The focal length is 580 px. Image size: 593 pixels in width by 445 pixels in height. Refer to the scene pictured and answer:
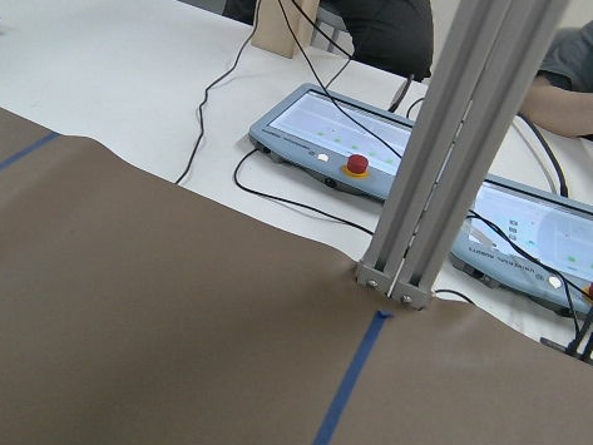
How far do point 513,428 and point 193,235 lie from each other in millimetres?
299

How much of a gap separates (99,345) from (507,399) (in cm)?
30.7

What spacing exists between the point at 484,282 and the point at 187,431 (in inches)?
15.96

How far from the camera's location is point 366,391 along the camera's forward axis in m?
0.43

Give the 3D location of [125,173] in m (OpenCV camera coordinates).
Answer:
(-0.169, -0.048, 0.566)

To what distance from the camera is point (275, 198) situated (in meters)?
0.73

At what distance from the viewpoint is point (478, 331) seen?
490 mm

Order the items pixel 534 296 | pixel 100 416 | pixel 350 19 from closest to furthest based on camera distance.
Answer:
pixel 100 416 → pixel 534 296 → pixel 350 19

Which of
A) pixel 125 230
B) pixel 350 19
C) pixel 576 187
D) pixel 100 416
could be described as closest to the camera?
pixel 100 416

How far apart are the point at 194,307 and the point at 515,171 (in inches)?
21.55

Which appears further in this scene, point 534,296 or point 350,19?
point 350,19

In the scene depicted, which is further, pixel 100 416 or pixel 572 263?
pixel 572 263

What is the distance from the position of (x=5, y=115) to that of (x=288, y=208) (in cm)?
33.9

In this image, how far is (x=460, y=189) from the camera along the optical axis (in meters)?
0.44

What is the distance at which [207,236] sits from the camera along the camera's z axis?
0.52 m

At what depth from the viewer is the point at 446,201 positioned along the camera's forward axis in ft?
1.47

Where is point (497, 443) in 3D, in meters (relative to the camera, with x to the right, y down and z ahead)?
(0.141, 0.156, 0.419)

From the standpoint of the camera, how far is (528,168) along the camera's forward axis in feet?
2.73

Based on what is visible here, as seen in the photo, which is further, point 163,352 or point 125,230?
point 125,230

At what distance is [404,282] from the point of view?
509 millimetres

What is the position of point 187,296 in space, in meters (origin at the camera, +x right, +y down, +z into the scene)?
(-0.089, 0.060, 0.469)

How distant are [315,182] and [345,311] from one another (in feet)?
1.01

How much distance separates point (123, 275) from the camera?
47.4 centimetres
